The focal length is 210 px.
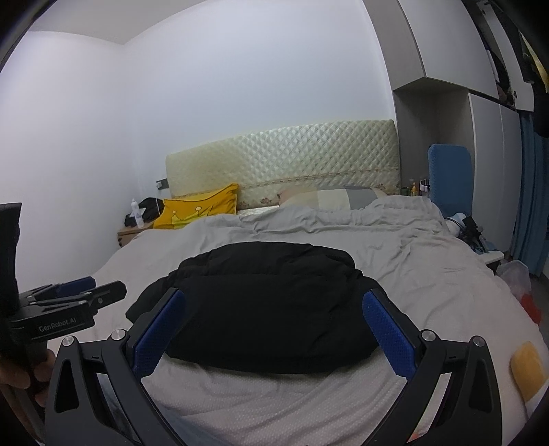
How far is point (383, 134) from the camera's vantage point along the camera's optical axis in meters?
1.19

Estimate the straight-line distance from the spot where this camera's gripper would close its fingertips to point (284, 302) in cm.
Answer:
23.7

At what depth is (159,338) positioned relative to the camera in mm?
80

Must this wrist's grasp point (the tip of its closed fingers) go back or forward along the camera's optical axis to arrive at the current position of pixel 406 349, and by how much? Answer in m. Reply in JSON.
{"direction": "back", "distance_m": 0.066}

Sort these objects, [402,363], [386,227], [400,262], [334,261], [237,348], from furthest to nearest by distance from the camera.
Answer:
[386,227], [400,262], [334,261], [237,348], [402,363]

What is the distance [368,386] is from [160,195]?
1981 mm

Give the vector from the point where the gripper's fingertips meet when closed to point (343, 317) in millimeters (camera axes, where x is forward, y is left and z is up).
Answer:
(190, -118, -112)

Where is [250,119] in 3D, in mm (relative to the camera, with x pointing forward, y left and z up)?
(1377, 161, 791)

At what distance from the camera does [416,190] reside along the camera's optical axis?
3.971 ft

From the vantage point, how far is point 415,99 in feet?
3.44

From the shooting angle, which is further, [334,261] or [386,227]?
[386,227]

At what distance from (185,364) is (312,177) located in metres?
1.29

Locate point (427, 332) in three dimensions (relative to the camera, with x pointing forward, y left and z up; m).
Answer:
(0.065, -0.067, -0.045)

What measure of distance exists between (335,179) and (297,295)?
3.806 ft

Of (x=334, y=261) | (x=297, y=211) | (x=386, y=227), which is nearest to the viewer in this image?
(x=334, y=261)

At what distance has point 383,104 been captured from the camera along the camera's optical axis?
46.72 inches

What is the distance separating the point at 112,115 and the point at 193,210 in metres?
1.30

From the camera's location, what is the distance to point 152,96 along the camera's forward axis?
1.38 m

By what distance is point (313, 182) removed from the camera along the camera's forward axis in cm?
139.0

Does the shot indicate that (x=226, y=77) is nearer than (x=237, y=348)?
No

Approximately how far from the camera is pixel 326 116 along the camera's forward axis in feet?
4.24

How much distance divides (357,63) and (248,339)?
1720mm

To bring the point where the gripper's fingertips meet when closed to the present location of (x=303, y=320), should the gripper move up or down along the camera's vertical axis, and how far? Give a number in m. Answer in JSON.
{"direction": "down", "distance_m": 0.114}

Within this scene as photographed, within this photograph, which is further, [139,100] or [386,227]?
[139,100]

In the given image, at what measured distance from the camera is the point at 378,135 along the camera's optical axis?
1199 mm

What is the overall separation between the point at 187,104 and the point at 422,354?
6.083ft

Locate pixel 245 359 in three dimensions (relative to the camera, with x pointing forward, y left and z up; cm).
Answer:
(30.8, 4.7, -22.1)
